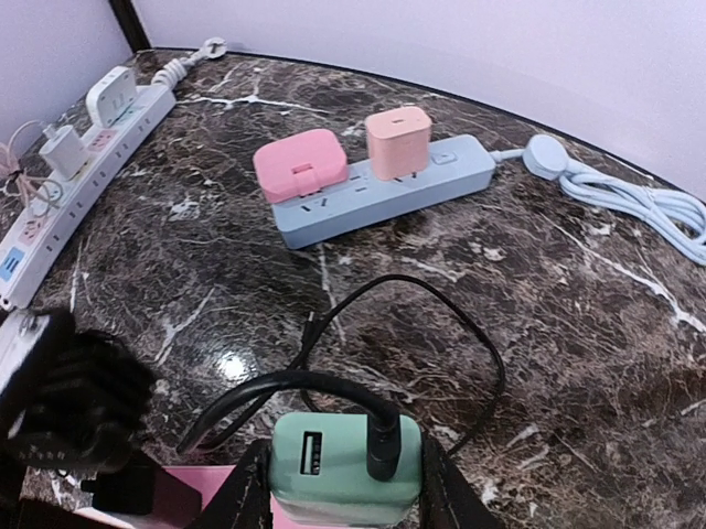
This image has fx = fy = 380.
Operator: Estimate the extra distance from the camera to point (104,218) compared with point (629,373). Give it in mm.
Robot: 122
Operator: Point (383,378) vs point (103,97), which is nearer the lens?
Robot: point (383,378)
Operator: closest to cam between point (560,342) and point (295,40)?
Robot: point (560,342)
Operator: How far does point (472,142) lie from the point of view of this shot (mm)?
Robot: 284
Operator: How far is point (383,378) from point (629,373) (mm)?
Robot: 176
